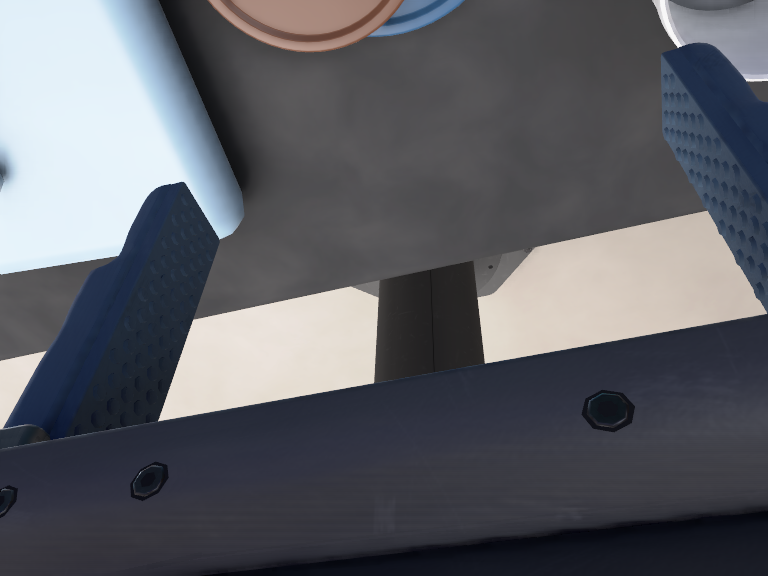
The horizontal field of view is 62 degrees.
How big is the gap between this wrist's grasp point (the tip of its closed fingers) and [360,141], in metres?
0.176

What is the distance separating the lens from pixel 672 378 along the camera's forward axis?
0.203 feet

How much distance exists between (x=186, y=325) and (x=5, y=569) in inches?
3.03

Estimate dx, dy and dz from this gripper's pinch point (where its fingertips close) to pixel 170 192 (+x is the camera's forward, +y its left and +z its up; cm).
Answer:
(0.3, 5.8, -0.8)

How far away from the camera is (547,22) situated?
279mm

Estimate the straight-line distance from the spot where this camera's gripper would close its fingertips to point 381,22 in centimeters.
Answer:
13.6

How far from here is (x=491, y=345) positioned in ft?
5.132

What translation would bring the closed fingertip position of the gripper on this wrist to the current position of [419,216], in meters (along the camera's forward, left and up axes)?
(0.200, -0.012, 0.008)

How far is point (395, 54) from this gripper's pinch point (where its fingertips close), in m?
0.158

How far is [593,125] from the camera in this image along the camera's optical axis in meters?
0.311

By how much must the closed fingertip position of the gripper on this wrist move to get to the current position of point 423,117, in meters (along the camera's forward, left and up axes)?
(0.160, -0.012, 0.052)

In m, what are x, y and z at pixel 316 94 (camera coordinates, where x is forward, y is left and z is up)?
(0.305, 0.032, 0.092)

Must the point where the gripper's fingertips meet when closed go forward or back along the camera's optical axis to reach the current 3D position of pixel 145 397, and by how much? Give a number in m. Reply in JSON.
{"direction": "back", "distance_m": 0.026}

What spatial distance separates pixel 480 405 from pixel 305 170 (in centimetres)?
28.1

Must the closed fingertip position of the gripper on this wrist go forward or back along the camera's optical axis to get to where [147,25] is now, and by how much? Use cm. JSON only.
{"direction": "forward", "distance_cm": 10.7}

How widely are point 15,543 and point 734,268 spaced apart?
5.019 ft

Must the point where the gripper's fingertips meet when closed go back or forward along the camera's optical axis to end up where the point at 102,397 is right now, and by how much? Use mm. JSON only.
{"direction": "back", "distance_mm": 39}

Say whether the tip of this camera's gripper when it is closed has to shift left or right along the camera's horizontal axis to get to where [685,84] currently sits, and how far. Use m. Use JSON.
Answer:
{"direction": "right", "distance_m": 0.050}

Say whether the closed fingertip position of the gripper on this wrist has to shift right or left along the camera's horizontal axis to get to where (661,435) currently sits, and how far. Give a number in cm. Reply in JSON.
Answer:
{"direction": "right", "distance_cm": 1.8}

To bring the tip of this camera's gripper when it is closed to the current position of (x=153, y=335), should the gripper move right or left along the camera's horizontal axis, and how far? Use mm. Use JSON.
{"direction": "left", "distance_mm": 54}
